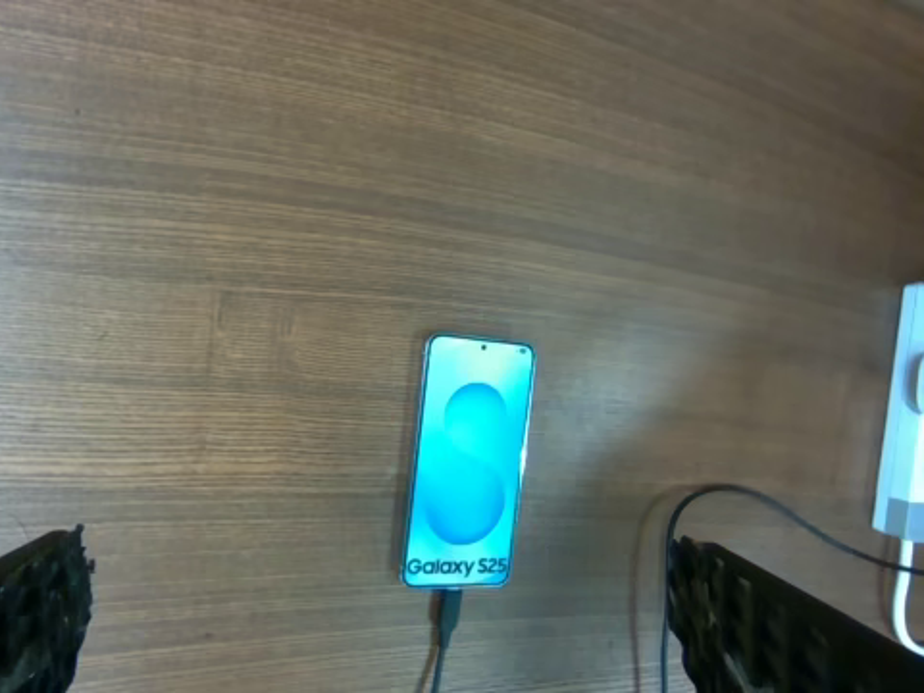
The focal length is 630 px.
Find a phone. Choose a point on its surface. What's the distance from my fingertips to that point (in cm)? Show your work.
Where the fingertips would meet: pixel (385, 569), depth ~ 9.5 cm
Phone: pixel (478, 366), depth ~ 36.4 cm
Ahead = object depth - fingertip depth = 36.4 - 9.5 = 26.9 cm
Right of the fingertips ~ 5.1 cm
Down from the fingertips ~ -2.3 cm
Total distance = sqrt(ahead**2 + right**2 + down**2) = sqrt(26.9**2 + 5.1**2 + (-2.3)**2) = 27.5 cm
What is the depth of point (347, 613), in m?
0.350
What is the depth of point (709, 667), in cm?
8.9
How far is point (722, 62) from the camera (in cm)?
43.0
